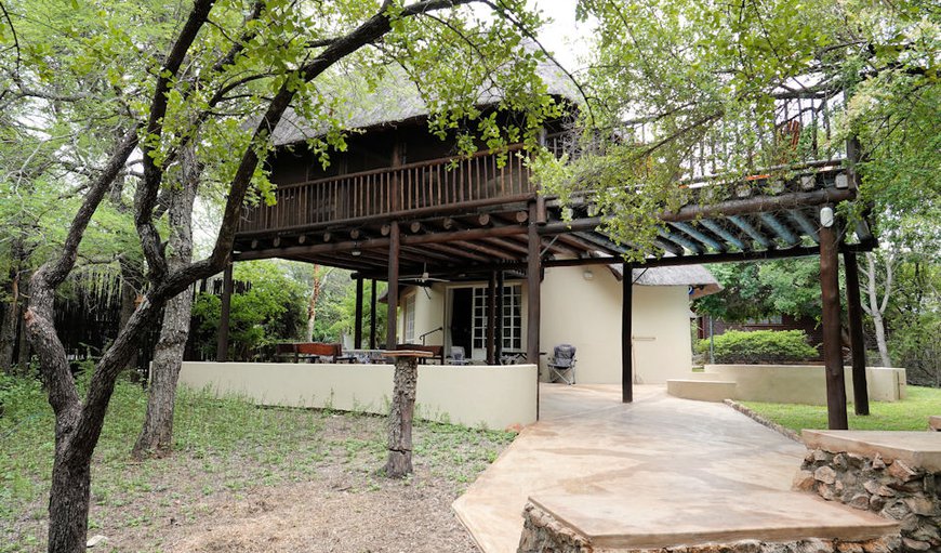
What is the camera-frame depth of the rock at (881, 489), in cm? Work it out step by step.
Edges: (863, 483), (894, 496)
Actual span parallel to the image plane ≈ 17.6 cm
Span in the image = √((894 − 863)² + (496 − 483)²) = 34 px
Focal length ≈ 570 px
Depth = focal length × actual span / span in the image = 570 × 17.6 / 34 = 295.1 cm
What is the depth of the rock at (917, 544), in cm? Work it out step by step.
Edges: (902, 545), (933, 545)
Actual span parallel to the image plane ≈ 15.3 cm
Span in the image = 933 − 902 = 31 px
Depth = focal length × actual span / span in the image = 570 × 15.3 / 31 = 281.3 cm
